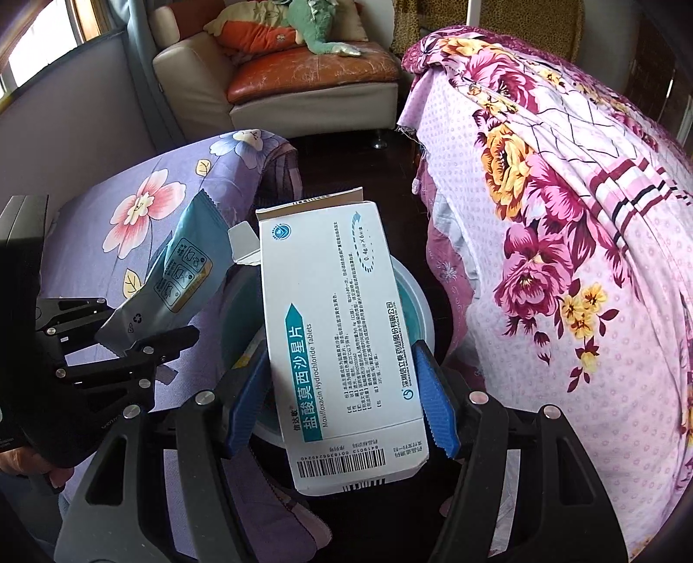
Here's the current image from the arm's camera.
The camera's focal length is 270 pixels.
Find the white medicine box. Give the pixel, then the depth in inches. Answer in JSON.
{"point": [333, 330], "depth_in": 4}
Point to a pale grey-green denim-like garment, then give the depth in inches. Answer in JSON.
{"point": null, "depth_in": null}
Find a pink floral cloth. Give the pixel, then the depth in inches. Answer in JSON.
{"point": [564, 215], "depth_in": 7}
